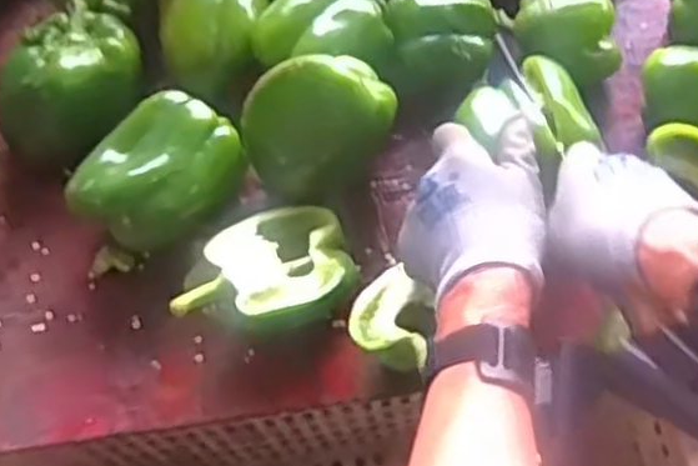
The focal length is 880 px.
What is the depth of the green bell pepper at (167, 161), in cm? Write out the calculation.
Endpoints: (227, 118), (111, 235)
Physical span ≈ 11.7 cm
Span in the image = √((227 - 111)² + (235 - 118)²) = 165 px
Distance from the camera = focal length × physical span / span in the image = 880 × 11.7 / 165 = 62.4 cm
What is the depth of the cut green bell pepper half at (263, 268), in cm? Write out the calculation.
Endpoints: (169, 306), (345, 247)
Physical span ≈ 12.2 cm
Span in the image = √((345 - 169)² + (306 - 247)²) = 186 px
Distance from the camera = focal length × physical span / span in the image = 880 × 12.2 / 186 = 57.7 cm
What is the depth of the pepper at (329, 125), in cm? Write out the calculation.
Endpoints: (240, 121), (394, 121)
Physical span ≈ 10.7 cm
Span in the image = 394 - 240 = 154 px
Distance from the camera = focal length × physical span / span in the image = 880 × 10.7 / 154 = 61.1 cm
